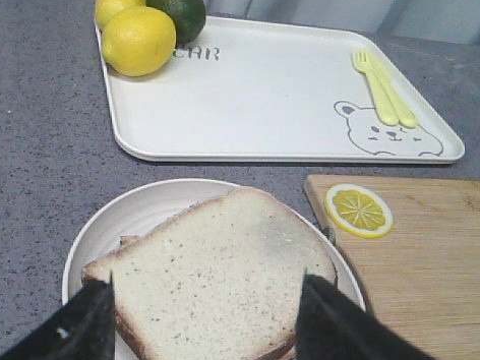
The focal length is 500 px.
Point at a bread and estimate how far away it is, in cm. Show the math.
Location: (206, 287)
Edges: (135, 353), (320, 241)
Size in the image = sqrt((320 - 135)^2 + (353 - 241)^2) = 216 px
True size ≈ 13.8 cm
Depth = focal length * true size / size in the image = 500 * 13.8 / 216 = 31.9 cm
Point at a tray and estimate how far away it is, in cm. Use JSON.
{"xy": [256, 91], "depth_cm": 55.8}
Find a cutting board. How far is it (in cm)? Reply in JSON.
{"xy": [443, 281], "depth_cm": 39.7}
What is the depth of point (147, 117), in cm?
47.7
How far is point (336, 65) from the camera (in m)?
0.642
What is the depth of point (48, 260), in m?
0.340
